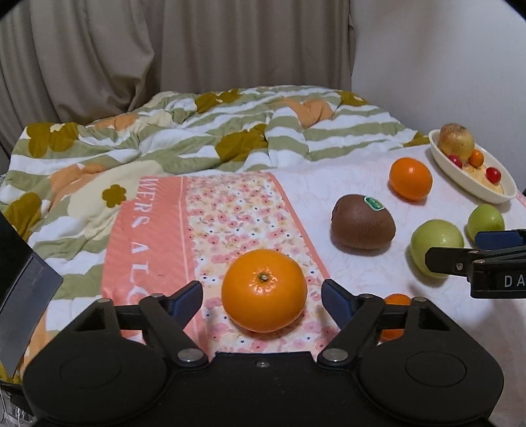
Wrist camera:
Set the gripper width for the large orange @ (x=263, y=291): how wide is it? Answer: 54 mm.
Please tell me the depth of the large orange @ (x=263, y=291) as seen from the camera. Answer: 143 mm.
